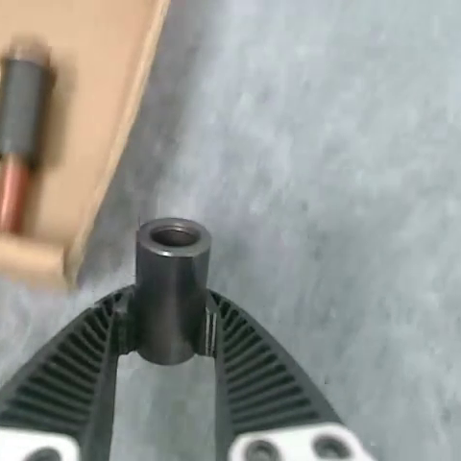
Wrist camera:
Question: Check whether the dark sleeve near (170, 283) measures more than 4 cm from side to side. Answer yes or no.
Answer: No.

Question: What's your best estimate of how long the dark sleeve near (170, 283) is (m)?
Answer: About 0.038 m.

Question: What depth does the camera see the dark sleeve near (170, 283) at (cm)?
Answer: That's 10.2 cm.

